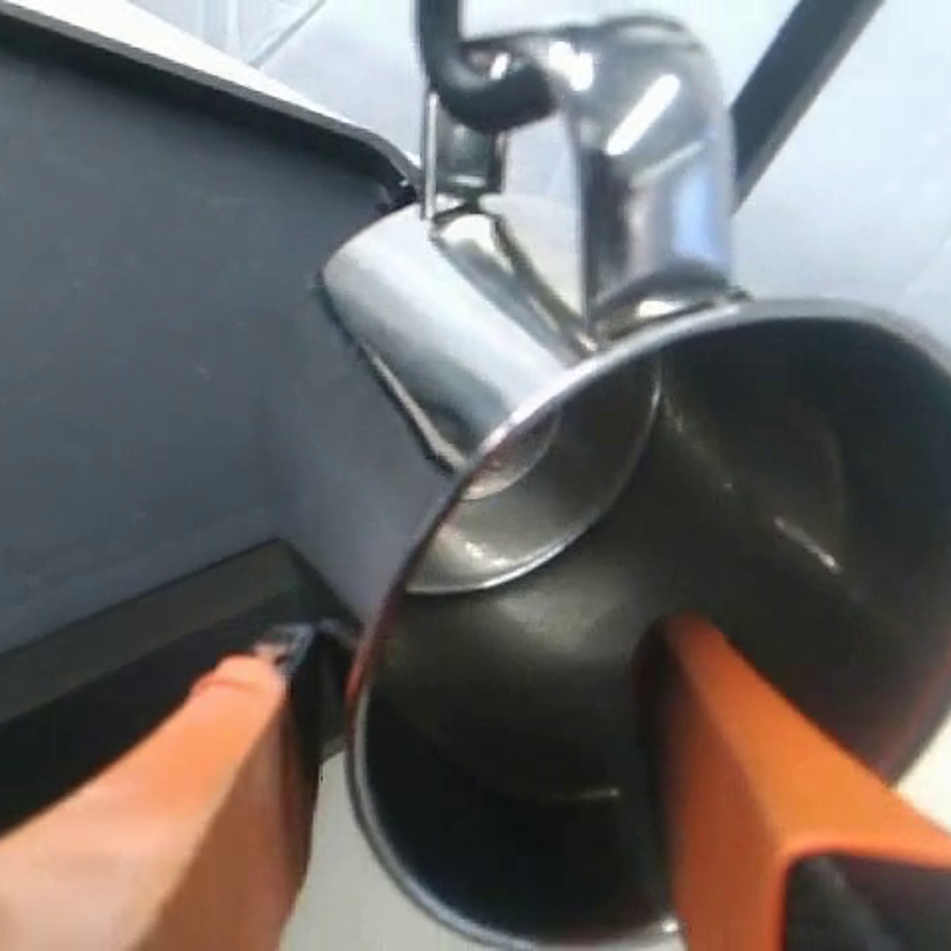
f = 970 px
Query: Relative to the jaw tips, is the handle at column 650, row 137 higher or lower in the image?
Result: higher
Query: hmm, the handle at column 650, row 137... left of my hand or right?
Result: right
